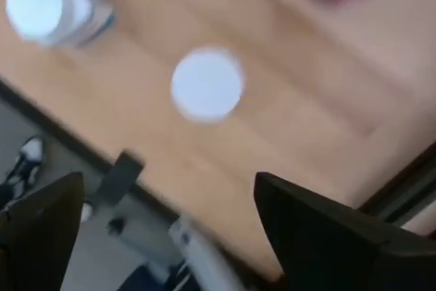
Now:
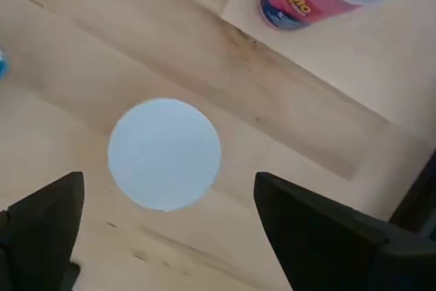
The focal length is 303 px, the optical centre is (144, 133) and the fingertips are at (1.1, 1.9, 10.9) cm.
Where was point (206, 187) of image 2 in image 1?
[229, 112]
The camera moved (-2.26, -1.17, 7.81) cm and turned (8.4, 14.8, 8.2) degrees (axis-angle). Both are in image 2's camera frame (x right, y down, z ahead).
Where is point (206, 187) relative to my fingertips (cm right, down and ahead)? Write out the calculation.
Same point in image 1: (229, 112)
Lens distortion: small
Without the rotation = (229, 112) rotated by (-8.4, -14.8, -8.2) degrees = (148, 151)
Shift in x = 148 - 206 = -58 px
Pixels from centre = 148 - 144 = 4 px
Depth = (focal length * move right - pixels from centre * move ahead) / shift = (303 * (-2.26) - 4 * 7.81) / (-58) = (-684.78 - 31.24) / (-58) = -716.02 / (-58) = 12.3 cm
Right of the camera = (x - centre x) * depth / focal length = (206 - 144) * 12.3 / 303 = 2.5 cm
Down from the camera = (y - centre y) * depth / focal length = (187 - 133) * 12.3 / 303 = 2.2 cm
From the fingertips = (right, down, depth) - fingertips = (2.5, 2.2, 12.3) - (1.1, 1.9, 10.9) = (1.4, 0.3, 1.4) cm
Is that point where the fingertips would close? maybe
